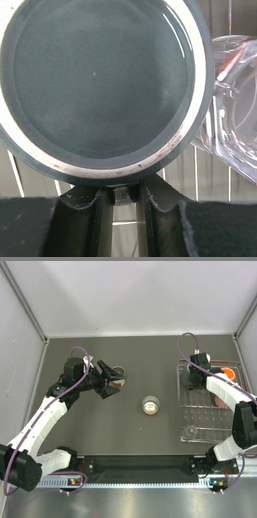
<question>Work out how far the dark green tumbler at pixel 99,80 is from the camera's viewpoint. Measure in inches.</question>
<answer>Its depth is about 2.8 inches.</answer>
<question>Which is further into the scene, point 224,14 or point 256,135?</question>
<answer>Point 224,14 sits farther back.</answer>
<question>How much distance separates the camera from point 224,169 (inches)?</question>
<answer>About 8.6 inches.</answer>
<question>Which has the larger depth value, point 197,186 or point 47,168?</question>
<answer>It's point 197,186.</answer>
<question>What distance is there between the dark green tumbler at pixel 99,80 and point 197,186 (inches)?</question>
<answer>Roughly 7.6 inches.</answer>
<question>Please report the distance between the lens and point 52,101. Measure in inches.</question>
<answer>It's 2.9 inches away.</answer>
